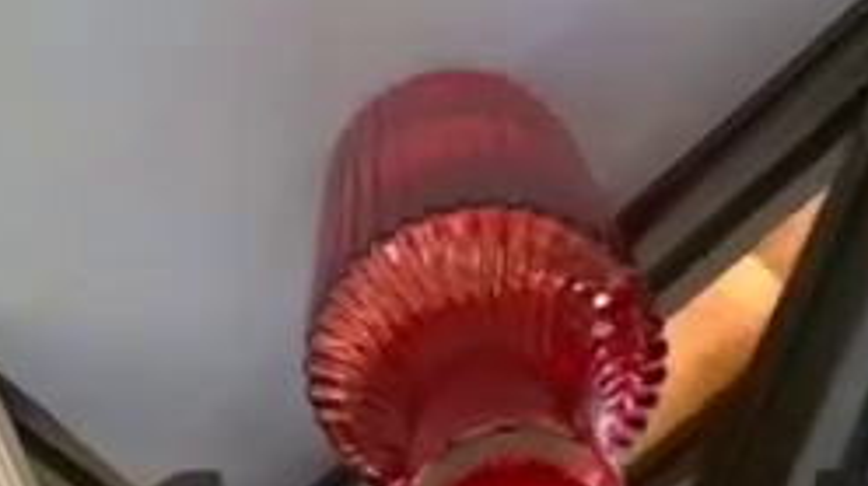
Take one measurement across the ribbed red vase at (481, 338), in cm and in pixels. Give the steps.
True span ≈ 5.6 cm
Edges: (315, 419), (630, 267)
Span in pixels = √((630 - 315)² + (419 - 267)²) = 350 px
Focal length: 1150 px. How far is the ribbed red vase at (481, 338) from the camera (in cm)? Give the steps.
Distance = focal length · true span / span in pixels = 1150 · 5.6 / 350 = 18.4 cm
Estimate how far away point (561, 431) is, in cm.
15.1
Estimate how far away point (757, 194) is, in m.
0.25
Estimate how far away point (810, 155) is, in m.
0.24
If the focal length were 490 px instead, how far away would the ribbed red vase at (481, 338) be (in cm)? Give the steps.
Distance = focal length · true span / span in pixels = 490 · 5.6 / 350 = 7.8 cm
